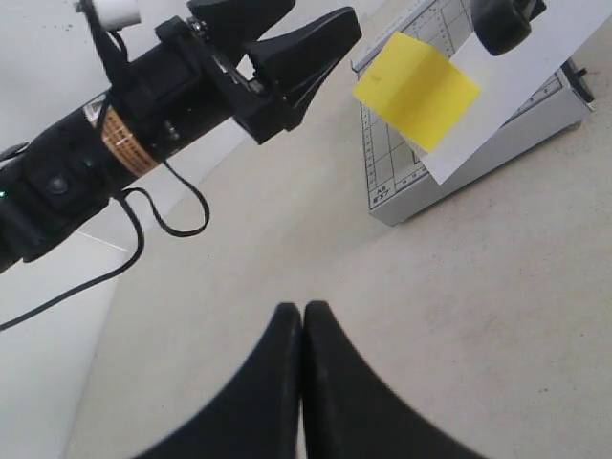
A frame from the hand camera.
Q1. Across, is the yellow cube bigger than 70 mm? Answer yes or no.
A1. Yes.

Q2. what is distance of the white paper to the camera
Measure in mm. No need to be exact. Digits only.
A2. 338

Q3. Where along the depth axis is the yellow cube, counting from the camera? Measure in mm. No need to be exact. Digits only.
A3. 351

